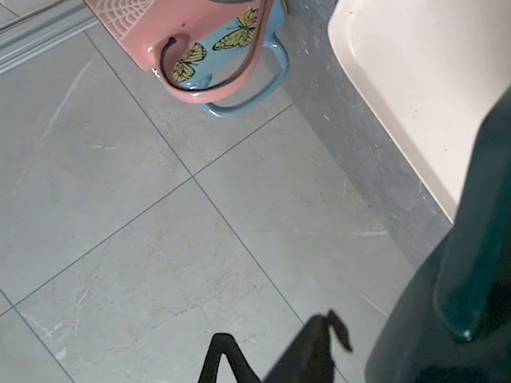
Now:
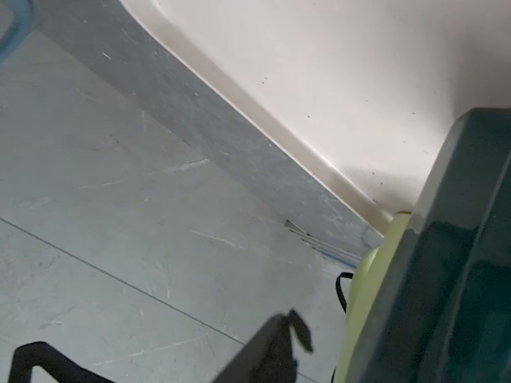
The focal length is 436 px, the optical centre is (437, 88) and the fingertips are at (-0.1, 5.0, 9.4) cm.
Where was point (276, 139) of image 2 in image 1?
[421, 173]
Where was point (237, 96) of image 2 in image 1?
[397, 130]
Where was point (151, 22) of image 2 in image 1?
[350, 67]
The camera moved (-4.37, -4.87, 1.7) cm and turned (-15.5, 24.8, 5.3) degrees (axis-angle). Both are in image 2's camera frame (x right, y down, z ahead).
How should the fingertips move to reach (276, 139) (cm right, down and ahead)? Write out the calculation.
Match in image 1: (421, 173)
Lens distortion: small
Without the rotation = (421, 173) rotated by (15.5, -24.8, -5.3) degrees = (220, 66)
Parallax in y = 66 − 139 = -73 px
Pixels from centre = 66 − 88 = -22 px
Depth = (focal length × move down − pixels from centre × move ahead) ÷ parallax = (436 × (-4.87) − (-22) × 1.7) ÷ (-73) = (-2123.32 − (-37.4)) ÷ (-73) = -2085.92 ÷ (-73) = 28.6 cm
Right of the camera ≈ -10.5 cm
Down from the camera ≈ 3.1 cm
From the fingertips = (right, down, depth) − fingertips = (-10.5, 3.1, 28.6) − (-0.1, 5.0, 9.4) = (-10.4, -1.9, 19.2) cm
Between the fingers? no
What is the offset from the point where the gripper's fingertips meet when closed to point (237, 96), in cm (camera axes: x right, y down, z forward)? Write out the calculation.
Match in image 1: (397, 130)
Lens distortion: small
Without the rotation = (397, 130) rotated by (15.5, -24.8, -5.3) degrees = (181, 21)
Parallax in y = 21 − 96 = -75 px
Pixels from centre = 21 − 88 = -67 px
Depth = (focal length × move down − pixels from centre × move ahead) ÷ parallax = (436 × (-4.87) − (-67) × 1.7) ÷ (-75) = (-2123.32 − (-113.9)) ÷ (-75) = -2009.42 ÷ (-75) = 26.8 cm
Right of the camera = (x − centre x) × depth ÷ focal length = (237 − 437) × 26.8 ÷ 436 = -12.3 cm
Down from the camera = (y − centre y) × depth ÷ focal length = (96 − 88) × 26.8 ÷ 436 = 0.5 cm
From the fingertips = (right, down, depth) − fingertips = (-12.3, 0.5, 26.8) − (-0.1, 5.0, 9.4) = (-12.2, -4.5, 17.4) cm
Between the fingers? no
